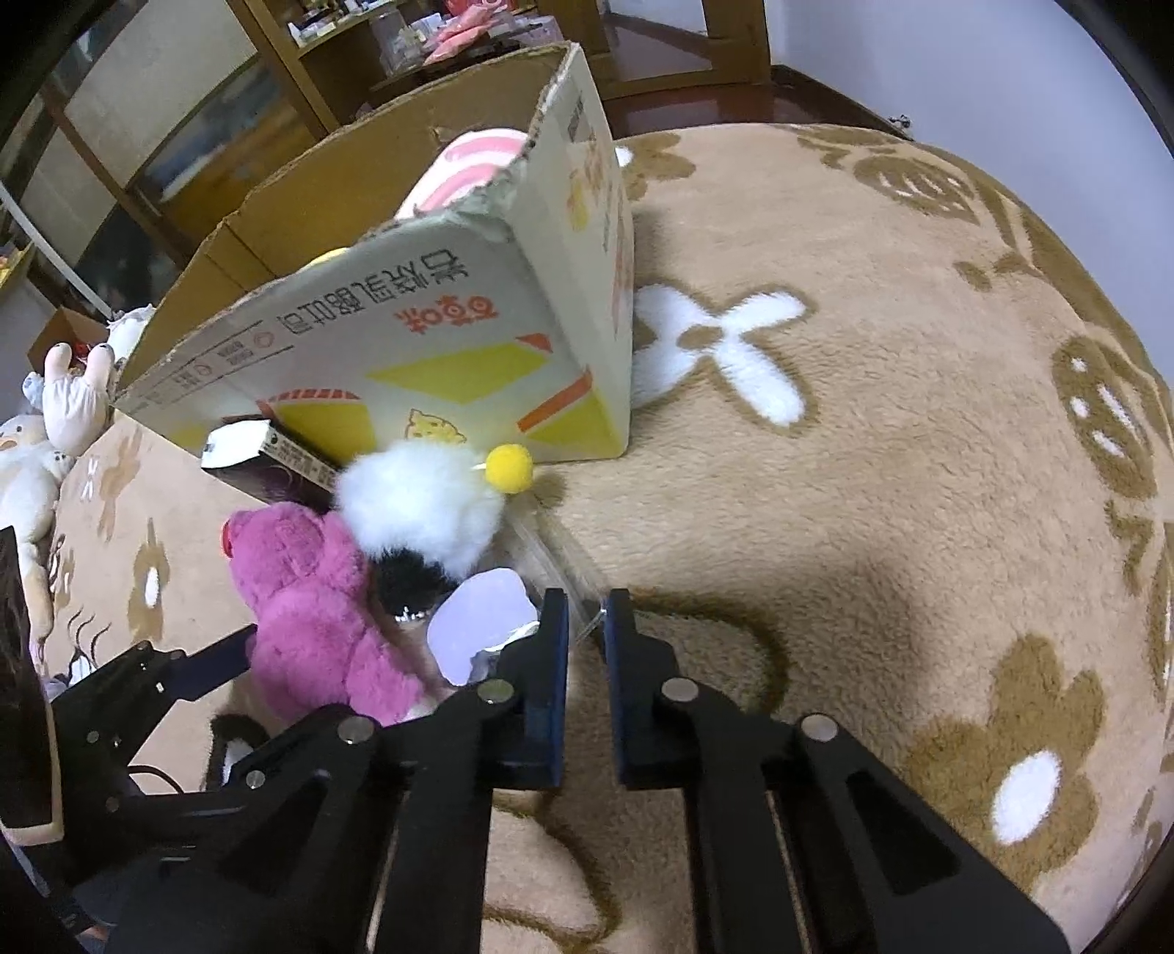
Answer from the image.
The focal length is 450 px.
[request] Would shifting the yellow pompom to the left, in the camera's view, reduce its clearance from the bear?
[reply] yes
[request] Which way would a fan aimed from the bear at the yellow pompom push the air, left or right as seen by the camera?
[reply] right
